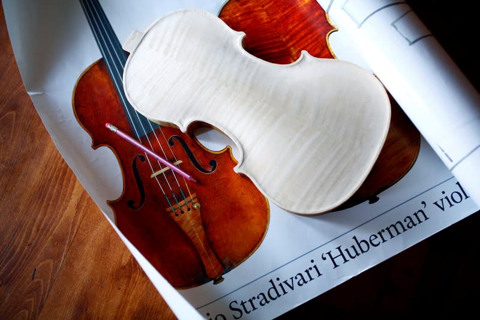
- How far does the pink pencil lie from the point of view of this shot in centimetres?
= 57.1
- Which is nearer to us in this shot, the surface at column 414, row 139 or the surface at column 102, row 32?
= surface at column 414, row 139
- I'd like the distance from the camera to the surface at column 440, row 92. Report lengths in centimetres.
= 47.3
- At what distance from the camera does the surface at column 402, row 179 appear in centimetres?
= 53.7
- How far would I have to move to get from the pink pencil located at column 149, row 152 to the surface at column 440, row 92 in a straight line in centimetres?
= 34.5
